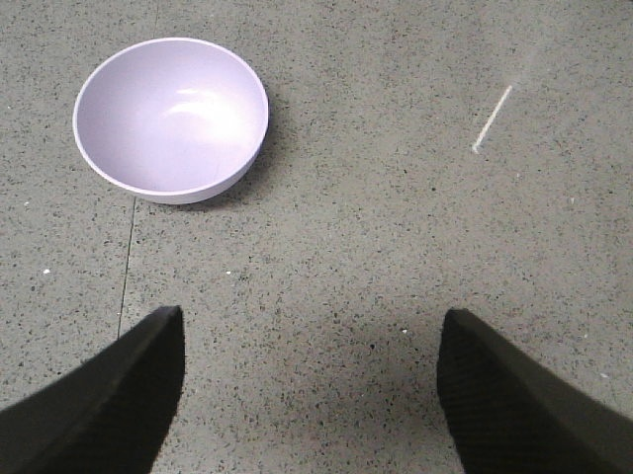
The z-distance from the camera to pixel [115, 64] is 36.3 cm.
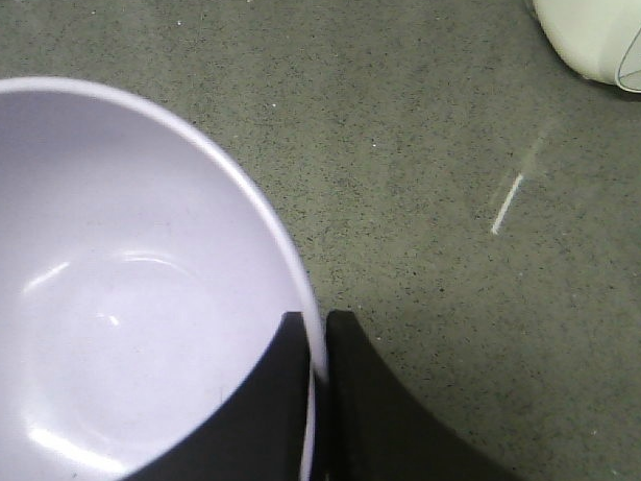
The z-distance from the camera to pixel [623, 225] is 48.8 cm.
